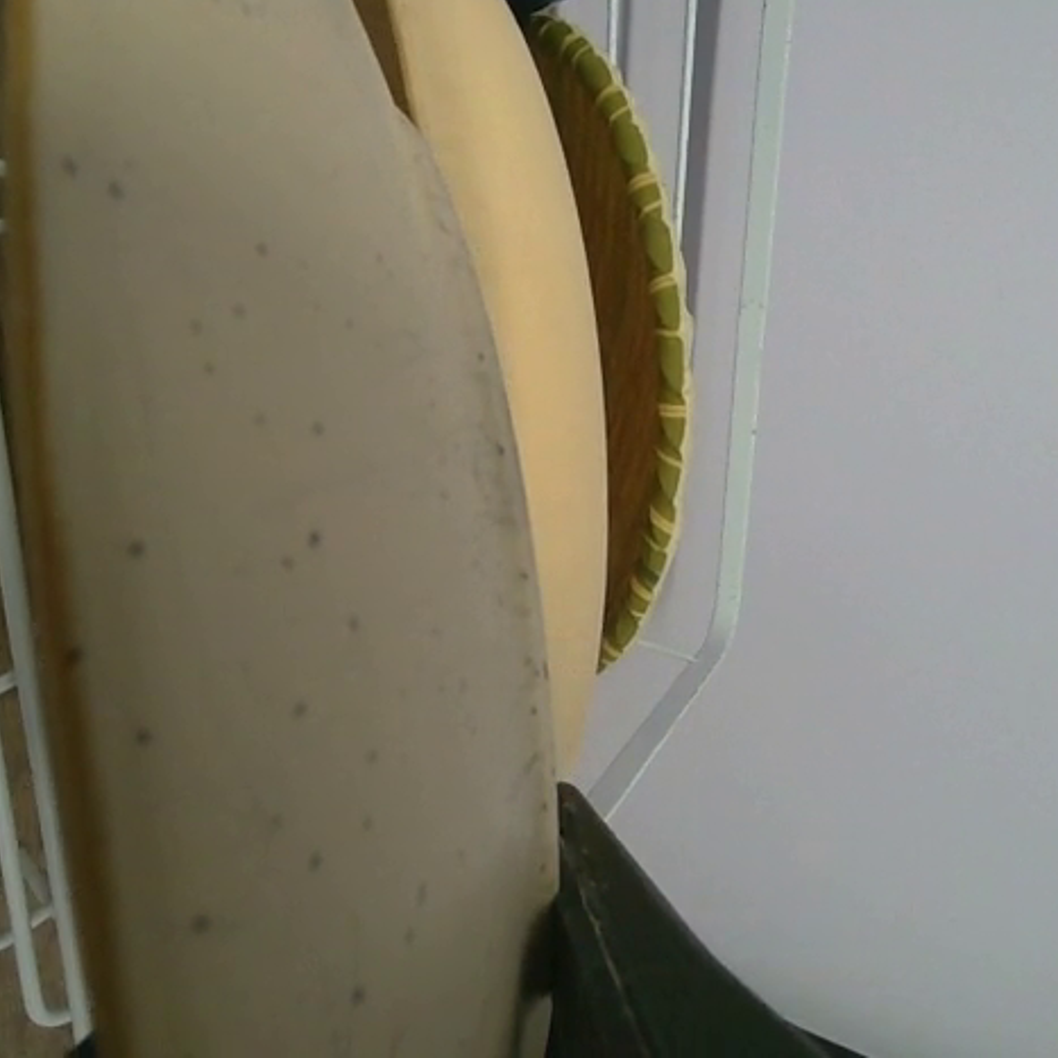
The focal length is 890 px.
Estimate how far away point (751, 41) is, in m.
0.361
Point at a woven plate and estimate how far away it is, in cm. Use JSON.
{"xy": [640, 277], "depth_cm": 17.4}
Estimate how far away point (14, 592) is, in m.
0.217
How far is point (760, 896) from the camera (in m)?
0.487
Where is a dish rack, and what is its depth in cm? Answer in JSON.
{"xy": [30, 866], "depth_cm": 22.9}
